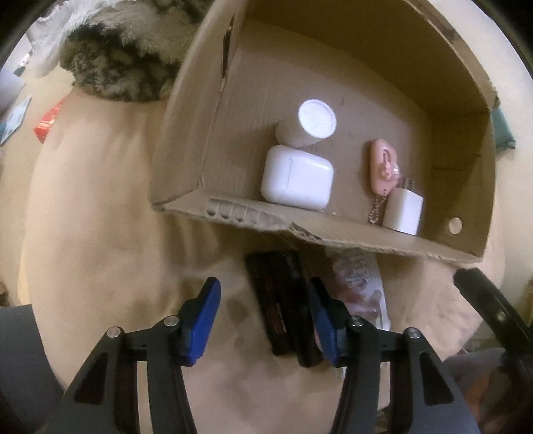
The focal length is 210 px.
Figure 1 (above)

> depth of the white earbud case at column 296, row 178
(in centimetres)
13.9 cm.
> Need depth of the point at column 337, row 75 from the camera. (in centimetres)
14.8 cm.
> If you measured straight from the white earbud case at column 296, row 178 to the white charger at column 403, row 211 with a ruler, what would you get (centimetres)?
11.6 cm.
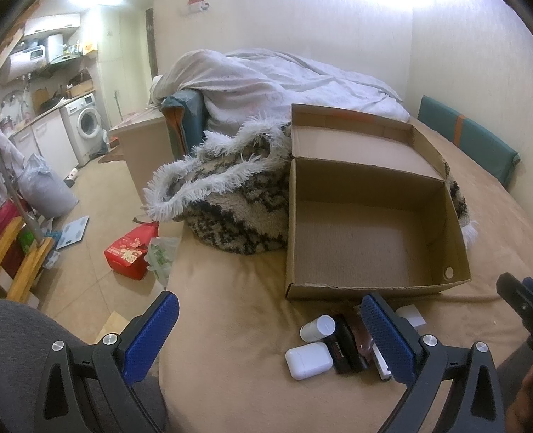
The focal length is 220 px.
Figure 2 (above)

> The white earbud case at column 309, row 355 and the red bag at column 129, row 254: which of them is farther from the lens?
The red bag.
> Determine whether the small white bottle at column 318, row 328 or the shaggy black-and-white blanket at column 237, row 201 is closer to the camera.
The small white bottle.
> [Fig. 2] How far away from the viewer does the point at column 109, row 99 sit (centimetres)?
207.0 cm.
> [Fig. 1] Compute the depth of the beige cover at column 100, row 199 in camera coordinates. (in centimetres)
11.4 cm.
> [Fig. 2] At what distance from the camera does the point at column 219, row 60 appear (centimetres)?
52.6 cm.
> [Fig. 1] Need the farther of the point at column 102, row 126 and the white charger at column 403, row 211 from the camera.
The white charger at column 403, row 211.
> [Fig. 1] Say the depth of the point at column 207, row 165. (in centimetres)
14.0 cm.
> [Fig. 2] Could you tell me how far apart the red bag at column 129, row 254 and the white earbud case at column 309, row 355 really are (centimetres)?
88.4 cm.
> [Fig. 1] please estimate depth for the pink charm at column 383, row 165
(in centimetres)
16.0 cm.
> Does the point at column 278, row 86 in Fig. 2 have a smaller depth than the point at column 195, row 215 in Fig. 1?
No.
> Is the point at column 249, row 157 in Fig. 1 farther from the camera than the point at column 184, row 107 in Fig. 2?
No.
